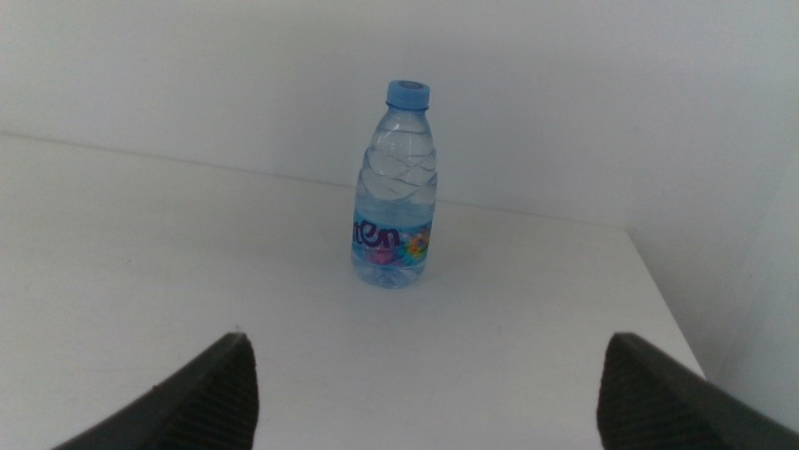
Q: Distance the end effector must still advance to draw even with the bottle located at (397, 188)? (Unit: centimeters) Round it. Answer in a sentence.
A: For the fingertips to be even with the bottle located at (397, 188), the arm must advance 31 cm.
